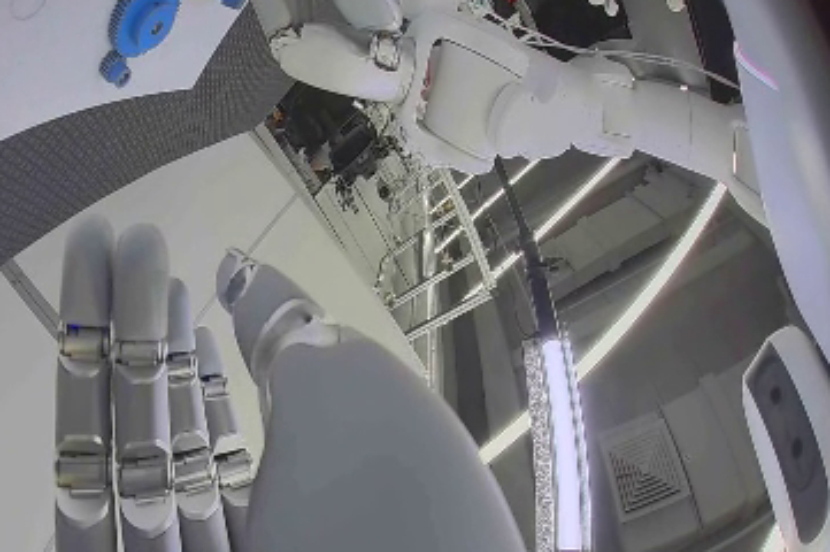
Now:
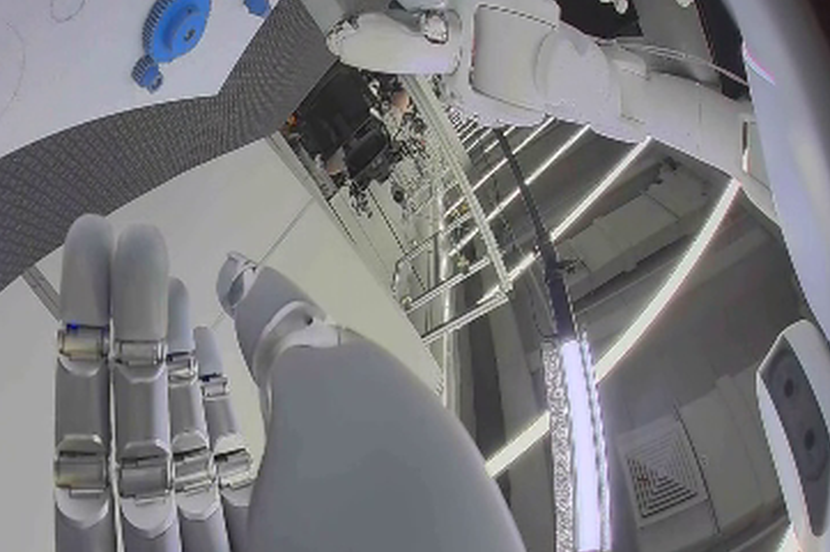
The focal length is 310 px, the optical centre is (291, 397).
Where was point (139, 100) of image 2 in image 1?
[107, 95]
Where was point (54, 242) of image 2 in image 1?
[25, 239]
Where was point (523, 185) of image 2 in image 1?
[507, 185]
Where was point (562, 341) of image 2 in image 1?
[543, 339]
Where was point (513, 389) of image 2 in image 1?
[497, 387]
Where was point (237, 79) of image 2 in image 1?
[214, 72]
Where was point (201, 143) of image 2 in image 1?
[177, 138]
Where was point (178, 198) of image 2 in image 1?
[159, 193]
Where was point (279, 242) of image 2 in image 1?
[261, 238]
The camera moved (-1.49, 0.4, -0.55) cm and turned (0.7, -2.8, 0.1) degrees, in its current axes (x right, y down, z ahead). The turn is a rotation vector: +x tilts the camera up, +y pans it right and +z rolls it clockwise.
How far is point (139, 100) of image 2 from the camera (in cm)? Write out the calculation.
Same point in image 1: (107, 95)
Lens distortion: too large to triangulate
Estimated depth ≈ 21.7 cm
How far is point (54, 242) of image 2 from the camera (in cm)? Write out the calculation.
Same point in image 1: (25, 239)
Lens distortion: too large to triangulate
Estimated depth ≈ 26.1 cm
